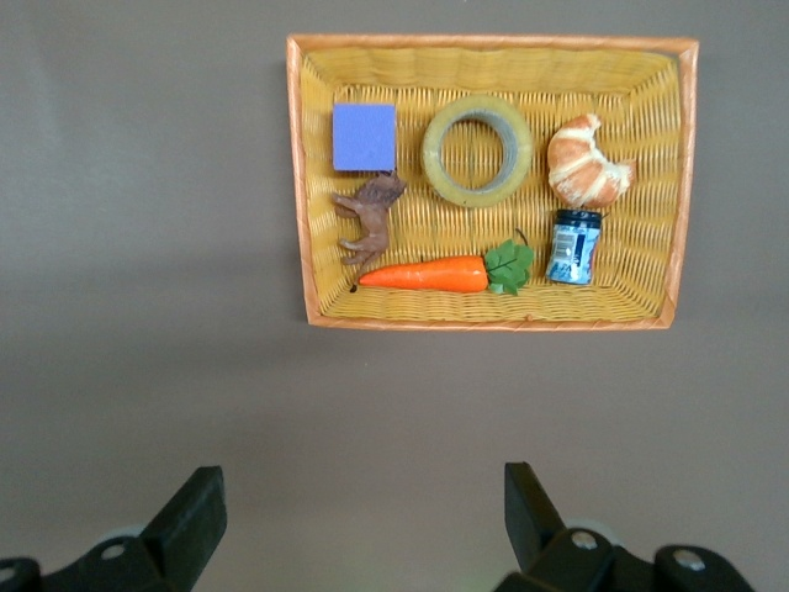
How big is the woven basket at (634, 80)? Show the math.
Actual size ≈ 39.2 cm
Edge pixels: (295, 181), (691, 184)
Size in the image = √((691 − 295)² + (184 − 181)²) = 396 px
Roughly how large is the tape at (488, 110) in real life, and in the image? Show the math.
Actual size ≈ 10.7 cm
Edge pixels: (477, 95), (477, 206)
Size in the image = 206 − 95 = 111 px
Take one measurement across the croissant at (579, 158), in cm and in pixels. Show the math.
Actual size ≈ 9.2 cm
Edge pixels: (557, 132), (614, 200)
Size in the image = √((614 − 557)² + (200 − 132)²) = 89 px
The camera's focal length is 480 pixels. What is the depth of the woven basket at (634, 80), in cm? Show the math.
Distance from the camera = focal length × actual size / size in the image = 480 × 39.2 / 396 = 47.5 cm
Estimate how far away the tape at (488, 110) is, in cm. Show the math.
Distance from the camera = focal length × actual size / size in the image = 480 × 10.7 / 111 = 46.3 cm
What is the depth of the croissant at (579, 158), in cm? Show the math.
Distance from the camera = focal length × actual size / size in the image = 480 × 9.2 / 89 = 49.6 cm
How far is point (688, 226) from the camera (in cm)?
54.3
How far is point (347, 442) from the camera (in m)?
0.596
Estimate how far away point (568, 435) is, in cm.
59.7
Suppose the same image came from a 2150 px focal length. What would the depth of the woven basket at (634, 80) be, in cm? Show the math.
Distance from the camera = focal length × actual size / size in the image = 2150 × 39.2 / 396 = 212.8 cm
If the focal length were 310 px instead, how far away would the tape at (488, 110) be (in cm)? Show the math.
Distance from the camera = focal length × actual size / size in the image = 310 × 10.7 / 111 = 29.9 cm
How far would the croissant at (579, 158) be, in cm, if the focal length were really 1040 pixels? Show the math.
Distance from the camera = focal length × actual size / size in the image = 1040 × 9.2 / 89 = 107.5 cm
